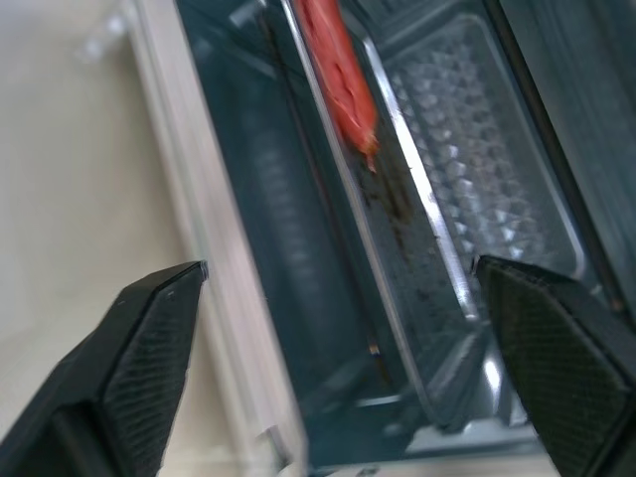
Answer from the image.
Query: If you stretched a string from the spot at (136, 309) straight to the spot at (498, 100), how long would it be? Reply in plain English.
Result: About 29.3 centimetres.
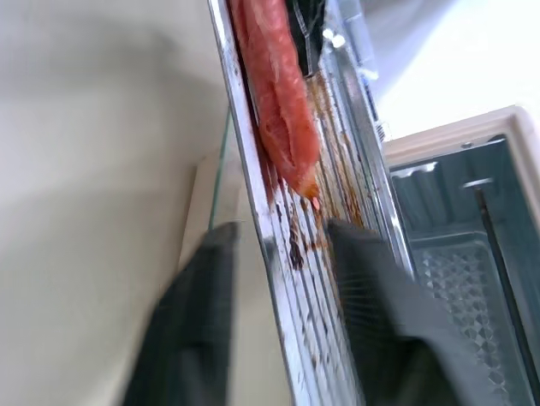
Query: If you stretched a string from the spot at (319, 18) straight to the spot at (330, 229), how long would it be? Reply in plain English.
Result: About 8.9 centimetres.
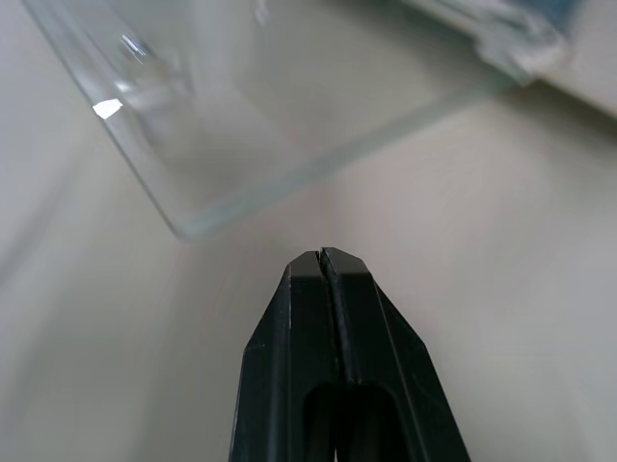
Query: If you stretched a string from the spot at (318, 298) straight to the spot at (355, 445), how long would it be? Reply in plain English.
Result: About 2.4 centimetres.
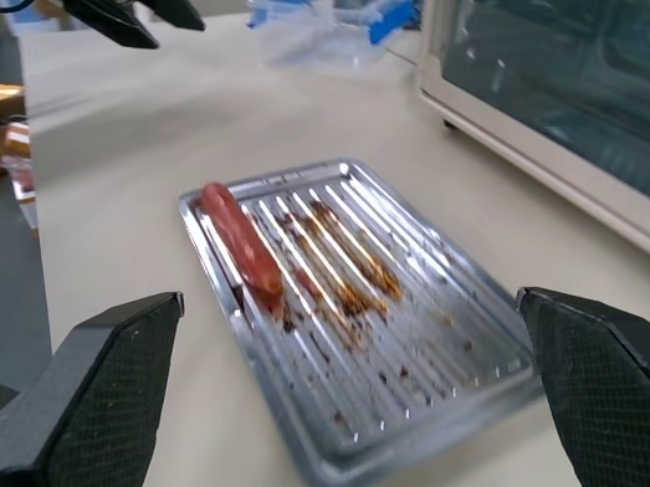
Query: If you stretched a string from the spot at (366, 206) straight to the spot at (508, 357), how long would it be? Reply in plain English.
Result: About 14.9 centimetres.
